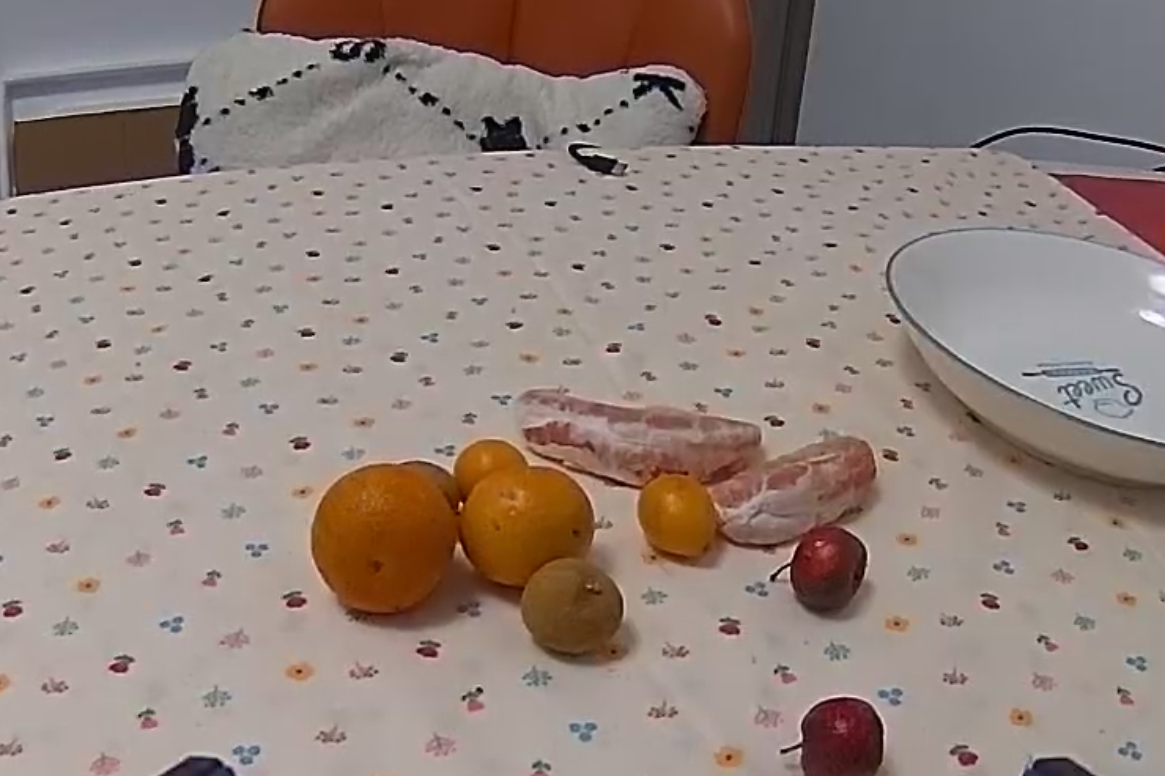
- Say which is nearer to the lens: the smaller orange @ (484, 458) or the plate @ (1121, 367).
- the smaller orange
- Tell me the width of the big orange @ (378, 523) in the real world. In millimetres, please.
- 41 millimetres, roughly.
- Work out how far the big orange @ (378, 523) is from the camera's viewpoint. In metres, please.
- Roughly 0.317 metres.
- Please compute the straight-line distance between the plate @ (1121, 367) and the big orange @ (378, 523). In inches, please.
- Looks like 14.1 inches.
